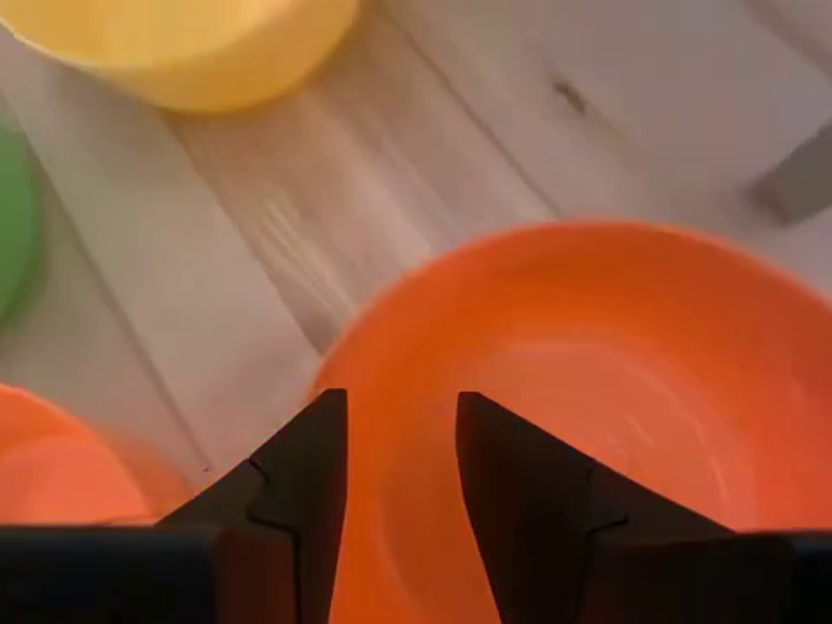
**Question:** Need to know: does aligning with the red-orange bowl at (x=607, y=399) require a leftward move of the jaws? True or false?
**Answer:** False.

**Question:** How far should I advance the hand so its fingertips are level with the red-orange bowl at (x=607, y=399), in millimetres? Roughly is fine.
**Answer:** 27

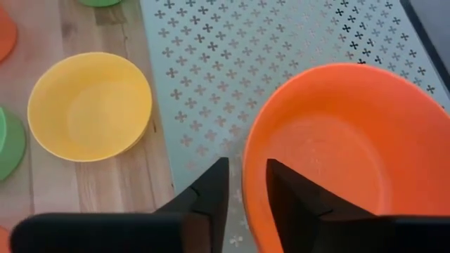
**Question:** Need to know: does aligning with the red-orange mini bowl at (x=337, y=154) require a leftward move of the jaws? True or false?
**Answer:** False.

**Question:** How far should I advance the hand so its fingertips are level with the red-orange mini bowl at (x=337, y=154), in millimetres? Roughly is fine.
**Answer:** 32

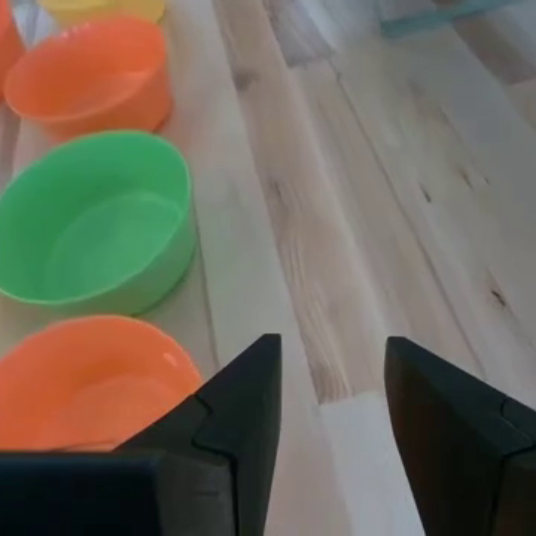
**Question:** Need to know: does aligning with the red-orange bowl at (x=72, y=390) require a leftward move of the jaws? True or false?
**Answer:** True.

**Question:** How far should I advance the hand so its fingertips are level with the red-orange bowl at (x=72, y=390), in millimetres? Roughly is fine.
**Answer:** 109

